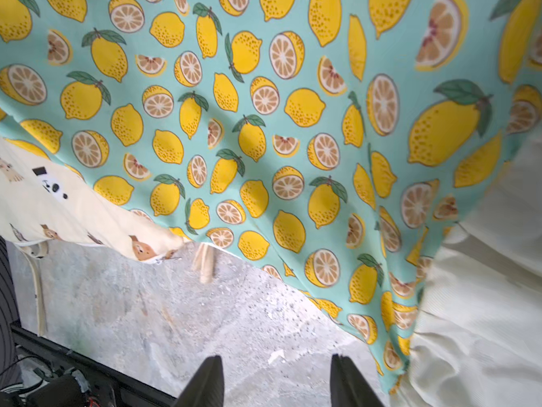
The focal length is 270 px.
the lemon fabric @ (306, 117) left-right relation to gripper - right
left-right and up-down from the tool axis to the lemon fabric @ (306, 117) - 2 centimetres to the right and 7 centimetres up
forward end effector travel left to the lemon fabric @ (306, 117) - 11 centimetres
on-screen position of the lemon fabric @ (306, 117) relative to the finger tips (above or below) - above
